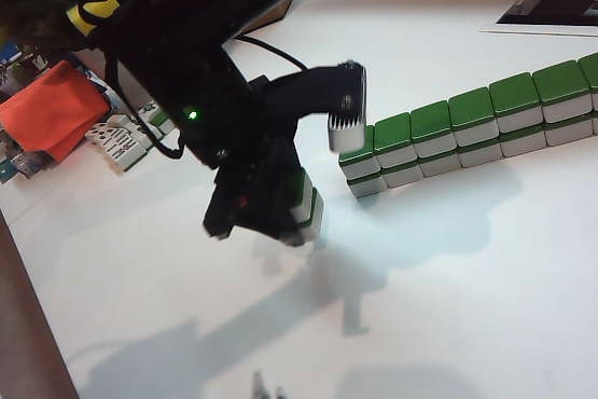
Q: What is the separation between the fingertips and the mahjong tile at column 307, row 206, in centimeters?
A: 27.5 cm
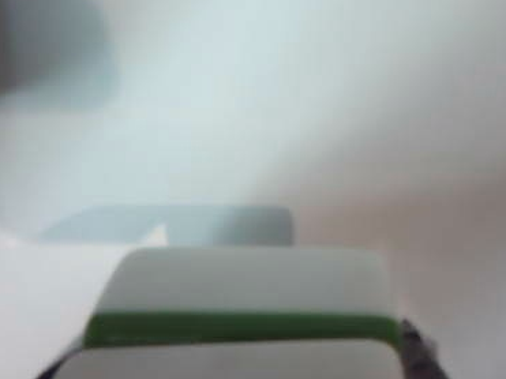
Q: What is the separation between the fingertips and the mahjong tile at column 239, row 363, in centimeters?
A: 2.0 cm
